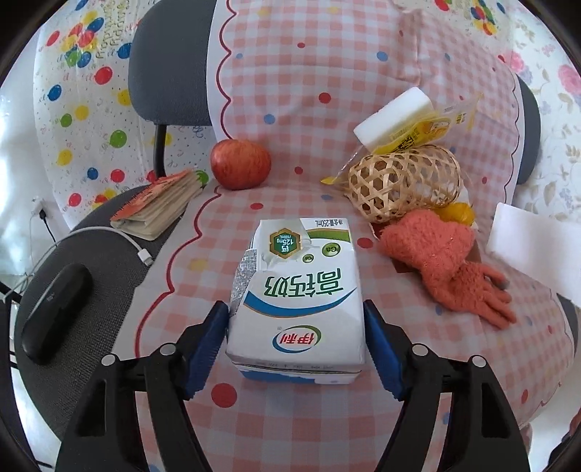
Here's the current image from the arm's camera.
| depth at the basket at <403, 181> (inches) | 7 |
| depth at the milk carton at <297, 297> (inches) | 4 |
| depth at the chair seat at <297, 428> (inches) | 4 |
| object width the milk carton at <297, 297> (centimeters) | 6 |
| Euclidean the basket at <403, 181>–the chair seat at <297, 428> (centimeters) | 20 |
